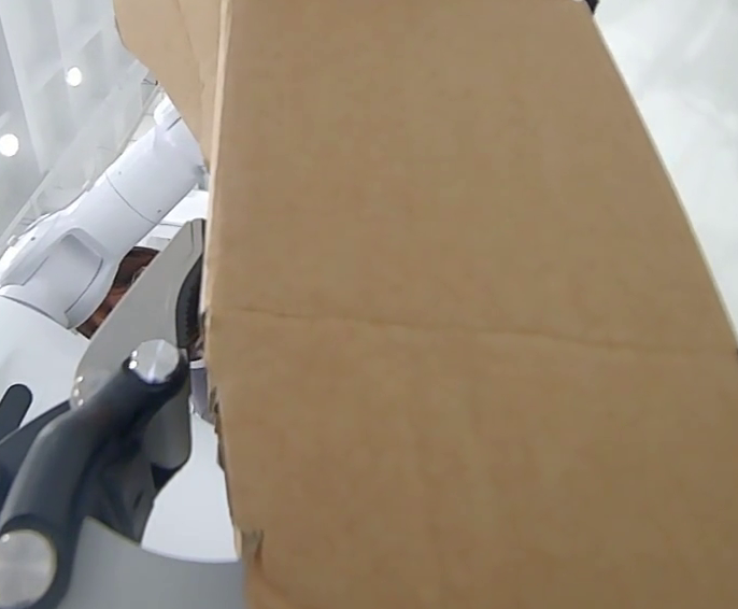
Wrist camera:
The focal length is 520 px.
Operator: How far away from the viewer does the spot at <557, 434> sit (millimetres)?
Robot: around 74 mm
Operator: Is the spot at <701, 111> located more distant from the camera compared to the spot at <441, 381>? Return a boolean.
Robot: true
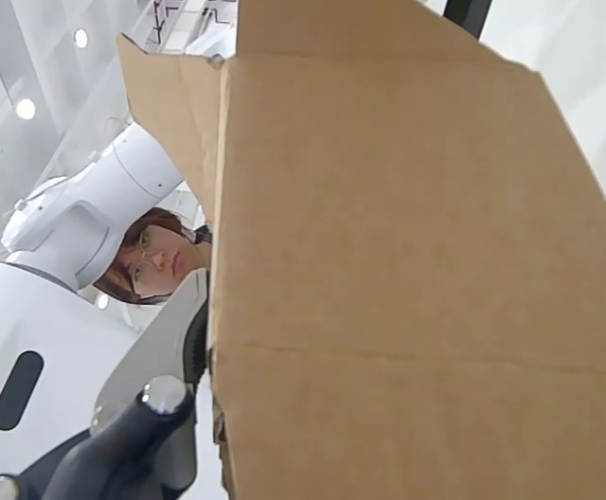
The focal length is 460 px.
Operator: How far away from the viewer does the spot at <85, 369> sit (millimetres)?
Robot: around 390 mm
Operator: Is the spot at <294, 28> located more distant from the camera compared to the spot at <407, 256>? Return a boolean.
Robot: true
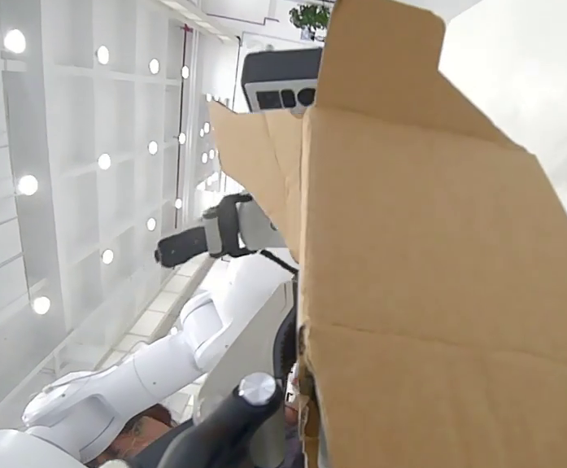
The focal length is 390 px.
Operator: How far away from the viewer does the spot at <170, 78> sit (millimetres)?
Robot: around 7137 mm
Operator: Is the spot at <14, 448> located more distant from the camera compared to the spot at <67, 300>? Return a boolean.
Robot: false
